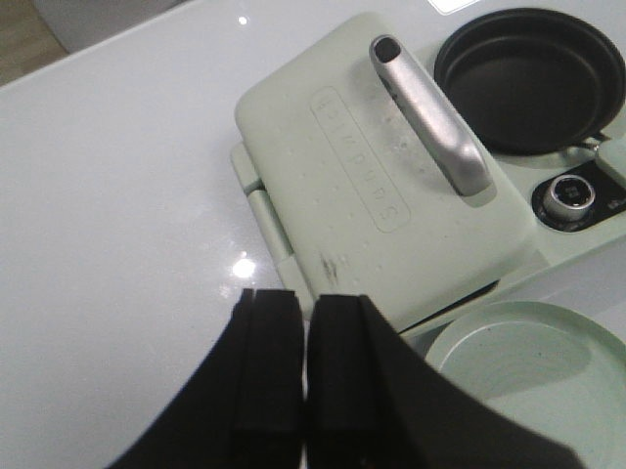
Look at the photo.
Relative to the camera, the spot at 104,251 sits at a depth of 52 centimeters.
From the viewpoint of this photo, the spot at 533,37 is 48 centimeters away.
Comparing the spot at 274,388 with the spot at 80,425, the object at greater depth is the spot at 80,425.
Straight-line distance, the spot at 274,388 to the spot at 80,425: 43 centimeters.
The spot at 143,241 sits 51 centimeters from the camera.
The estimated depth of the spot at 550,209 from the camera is 39 centimeters.
